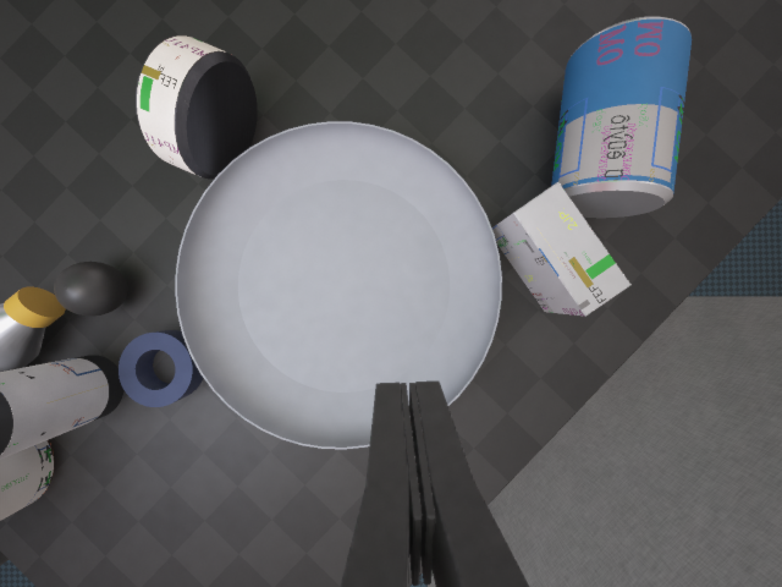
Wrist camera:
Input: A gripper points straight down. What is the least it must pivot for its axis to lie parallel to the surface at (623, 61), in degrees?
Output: 60 degrees
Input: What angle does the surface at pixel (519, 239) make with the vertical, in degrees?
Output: 0 degrees
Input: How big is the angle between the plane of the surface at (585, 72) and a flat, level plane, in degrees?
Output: 64 degrees
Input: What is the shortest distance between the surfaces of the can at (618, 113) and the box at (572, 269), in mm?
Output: 6 mm
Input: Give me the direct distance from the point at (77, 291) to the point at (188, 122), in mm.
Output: 149 mm
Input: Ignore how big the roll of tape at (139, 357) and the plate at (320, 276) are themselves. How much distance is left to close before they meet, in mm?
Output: 12 mm
